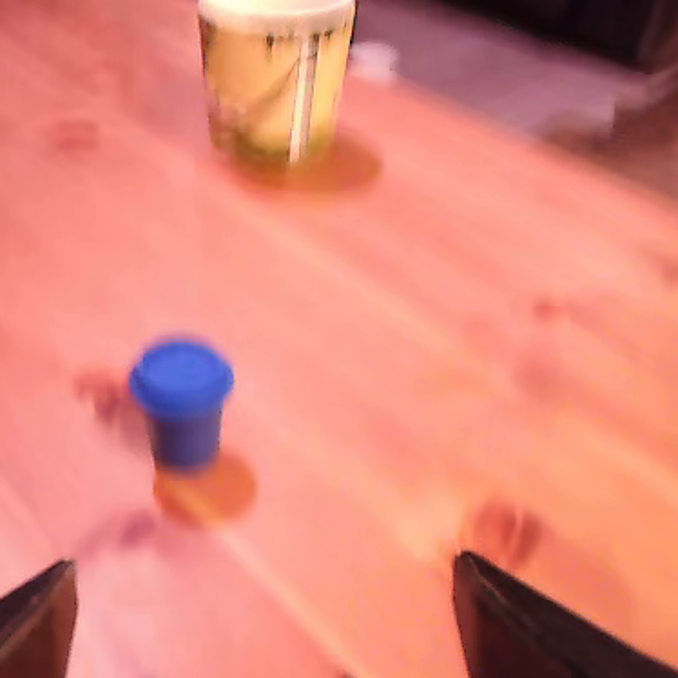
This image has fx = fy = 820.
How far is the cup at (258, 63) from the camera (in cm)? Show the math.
Real size ~ 7.5 cm
Endpoints: (203, 63), (347, 63)
Size in pixels = 347 - 203 = 144 px
Distance = focal length * real size / size in pixels = 820 * 7.5 / 144 = 42.7 cm
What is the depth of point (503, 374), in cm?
33.9
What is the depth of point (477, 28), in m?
2.499
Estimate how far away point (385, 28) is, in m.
2.487
